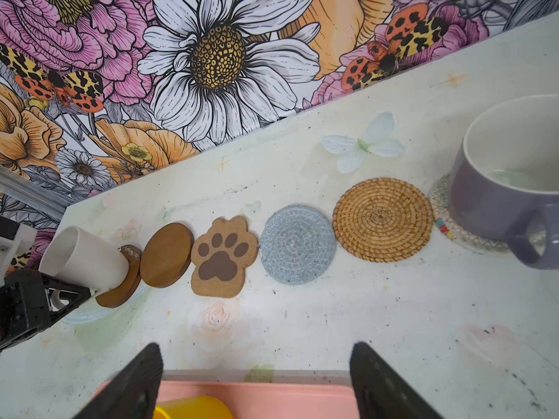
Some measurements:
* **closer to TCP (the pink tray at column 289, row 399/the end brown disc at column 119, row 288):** The pink tray
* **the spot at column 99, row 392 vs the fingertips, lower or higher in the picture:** Lower
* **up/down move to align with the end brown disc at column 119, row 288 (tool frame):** Down: 19.7 cm
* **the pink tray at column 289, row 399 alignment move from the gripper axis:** Right: 3.7 cm, down: 17.4 cm
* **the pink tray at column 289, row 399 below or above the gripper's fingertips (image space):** Below
